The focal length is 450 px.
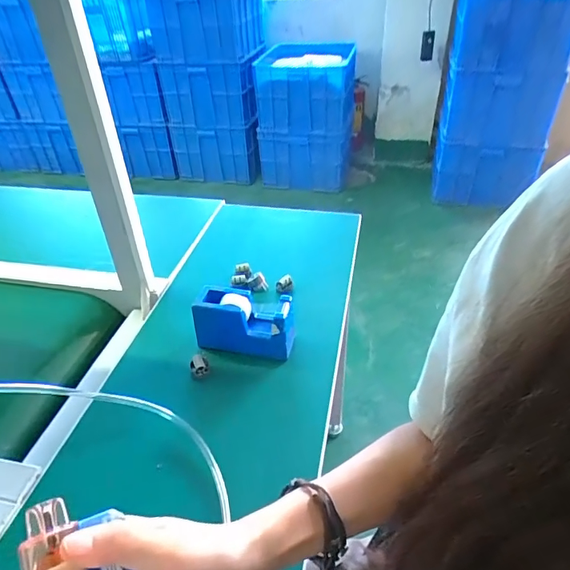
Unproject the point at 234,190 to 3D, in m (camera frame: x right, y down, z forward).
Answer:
(-0.273, -0.510, 2.407)

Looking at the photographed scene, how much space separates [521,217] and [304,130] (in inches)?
81.66

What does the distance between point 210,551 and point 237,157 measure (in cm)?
280.3

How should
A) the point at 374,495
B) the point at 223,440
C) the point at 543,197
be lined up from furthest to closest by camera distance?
the point at 223,440 > the point at 374,495 > the point at 543,197

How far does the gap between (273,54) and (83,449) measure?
1749mm

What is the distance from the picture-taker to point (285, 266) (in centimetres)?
96.2

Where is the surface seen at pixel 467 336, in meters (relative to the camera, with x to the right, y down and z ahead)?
(0.121, 0.034, 0.298)

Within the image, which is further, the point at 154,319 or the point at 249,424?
the point at 154,319

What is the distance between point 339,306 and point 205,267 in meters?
0.35

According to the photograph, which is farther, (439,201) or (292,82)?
(439,201)

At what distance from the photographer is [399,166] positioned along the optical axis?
2532 millimetres

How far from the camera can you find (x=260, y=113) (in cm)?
204.9

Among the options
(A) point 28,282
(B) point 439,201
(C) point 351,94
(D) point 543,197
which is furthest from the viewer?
(C) point 351,94

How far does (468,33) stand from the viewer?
171.5 cm

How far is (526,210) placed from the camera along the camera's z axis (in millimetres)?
265

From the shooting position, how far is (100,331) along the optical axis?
740mm

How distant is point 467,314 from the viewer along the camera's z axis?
0.978ft

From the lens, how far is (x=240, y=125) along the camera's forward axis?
7.570 feet

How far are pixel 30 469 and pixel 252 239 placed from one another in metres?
0.54

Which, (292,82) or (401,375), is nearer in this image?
(401,375)

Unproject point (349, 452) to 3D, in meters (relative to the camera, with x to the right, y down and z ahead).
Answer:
(0.180, 0.468, 1.249)

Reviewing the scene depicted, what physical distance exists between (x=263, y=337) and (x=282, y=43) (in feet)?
5.30

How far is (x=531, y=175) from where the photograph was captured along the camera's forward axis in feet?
6.70
